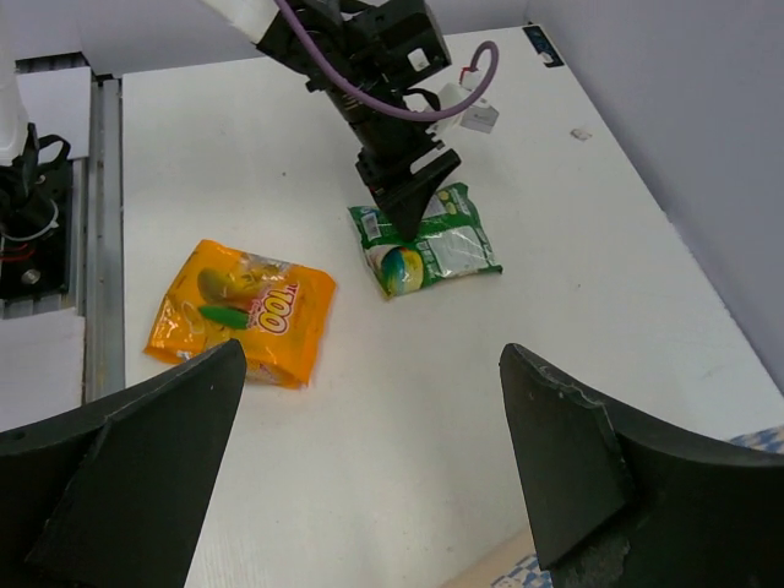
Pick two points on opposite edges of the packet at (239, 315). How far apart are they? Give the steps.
True span ≈ 16.2 cm
Edges: (165, 295), (320, 337)
Span in the image = √((320 − 165)² + (337 − 295)²) = 161 px
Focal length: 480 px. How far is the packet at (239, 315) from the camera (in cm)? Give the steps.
Depth = focal length × true span ÷ span in the image = 480 × 16.2 ÷ 161 = 48.3 cm
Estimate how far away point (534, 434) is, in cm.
11.7
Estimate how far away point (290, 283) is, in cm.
49.7
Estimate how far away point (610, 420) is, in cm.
8.6
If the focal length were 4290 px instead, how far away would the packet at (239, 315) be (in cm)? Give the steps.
Depth = focal length × true span ÷ span in the image = 4290 × 16.2 ÷ 161 = 431.7 cm
